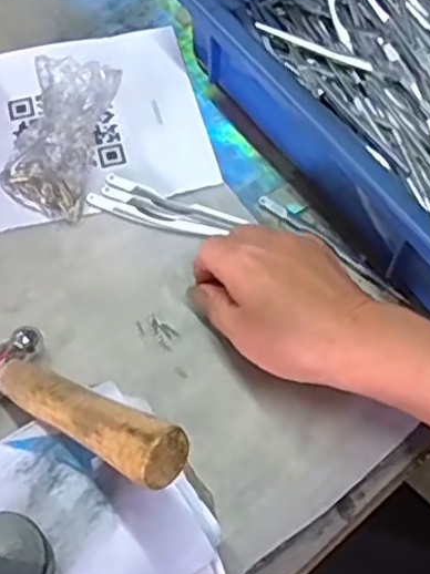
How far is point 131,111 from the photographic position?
0.482 metres

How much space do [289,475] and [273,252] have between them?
113 mm

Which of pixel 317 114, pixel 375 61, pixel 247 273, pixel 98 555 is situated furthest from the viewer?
pixel 375 61

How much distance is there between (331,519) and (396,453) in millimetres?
48

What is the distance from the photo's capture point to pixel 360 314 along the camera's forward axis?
0.351 metres

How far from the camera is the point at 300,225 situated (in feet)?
1.471

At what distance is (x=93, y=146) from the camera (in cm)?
46.6

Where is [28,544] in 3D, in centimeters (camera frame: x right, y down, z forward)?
(-7.6, 10.3, 30.7)

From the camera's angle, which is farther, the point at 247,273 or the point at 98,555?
the point at 247,273

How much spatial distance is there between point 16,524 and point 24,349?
4.05 inches

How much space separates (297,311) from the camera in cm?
35.3

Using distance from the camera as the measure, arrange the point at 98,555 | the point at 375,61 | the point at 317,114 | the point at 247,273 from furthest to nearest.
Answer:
the point at 375,61
the point at 317,114
the point at 247,273
the point at 98,555

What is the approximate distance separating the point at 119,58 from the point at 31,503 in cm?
30.7

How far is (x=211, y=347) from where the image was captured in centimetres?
41.3

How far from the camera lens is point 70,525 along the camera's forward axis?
32.8cm

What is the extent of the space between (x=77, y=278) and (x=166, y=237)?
0.194ft

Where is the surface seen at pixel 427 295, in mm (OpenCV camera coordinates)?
(122, 4, 425)

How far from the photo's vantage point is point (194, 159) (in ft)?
1.536

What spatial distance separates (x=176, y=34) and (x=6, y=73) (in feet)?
0.408

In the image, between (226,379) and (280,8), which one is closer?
(226,379)

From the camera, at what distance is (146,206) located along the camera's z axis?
0.450m

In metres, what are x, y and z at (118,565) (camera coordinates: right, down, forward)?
(-0.041, 0.116, 0.321)

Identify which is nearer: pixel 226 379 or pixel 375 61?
pixel 226 379
